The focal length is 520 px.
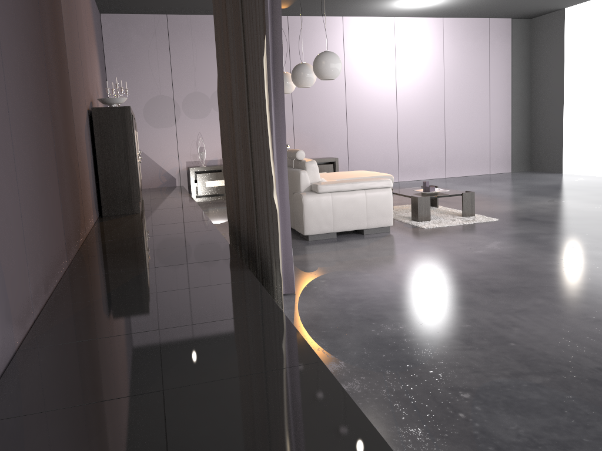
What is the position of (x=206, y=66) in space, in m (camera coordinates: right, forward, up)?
(-1.56, 8.57, 2.19)

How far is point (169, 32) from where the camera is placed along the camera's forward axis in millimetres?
8352

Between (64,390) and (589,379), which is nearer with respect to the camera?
(64,390)

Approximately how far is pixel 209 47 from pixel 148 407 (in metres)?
7.82

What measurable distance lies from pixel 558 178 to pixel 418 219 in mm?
4821

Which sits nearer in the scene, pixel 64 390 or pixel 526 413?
pixel 64 390

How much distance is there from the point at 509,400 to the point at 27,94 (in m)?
2.48

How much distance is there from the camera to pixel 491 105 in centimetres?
1018

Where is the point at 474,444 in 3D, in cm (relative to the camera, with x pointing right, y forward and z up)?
(57, 169, -80)

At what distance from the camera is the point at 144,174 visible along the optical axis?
848 cm

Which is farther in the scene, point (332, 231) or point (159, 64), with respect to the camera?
point (159, 64)

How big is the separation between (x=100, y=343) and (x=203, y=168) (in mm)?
6548

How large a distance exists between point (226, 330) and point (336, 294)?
142 centimetres

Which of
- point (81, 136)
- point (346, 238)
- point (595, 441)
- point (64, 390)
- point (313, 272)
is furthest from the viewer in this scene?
point (346, 238)

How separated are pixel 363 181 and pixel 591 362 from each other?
3014mm

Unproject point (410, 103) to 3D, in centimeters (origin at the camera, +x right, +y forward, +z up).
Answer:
(204, 969, 179)

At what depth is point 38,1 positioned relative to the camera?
2972 mm

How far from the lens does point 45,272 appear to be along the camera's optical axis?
252 cm

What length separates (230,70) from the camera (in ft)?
12.4

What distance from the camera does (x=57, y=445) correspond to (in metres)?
1.29

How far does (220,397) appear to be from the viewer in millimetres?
1481

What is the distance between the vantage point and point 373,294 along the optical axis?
327cm

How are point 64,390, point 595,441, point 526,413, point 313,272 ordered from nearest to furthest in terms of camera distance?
point 64,390 < point 595,441 < point 526,413 < point 313,272
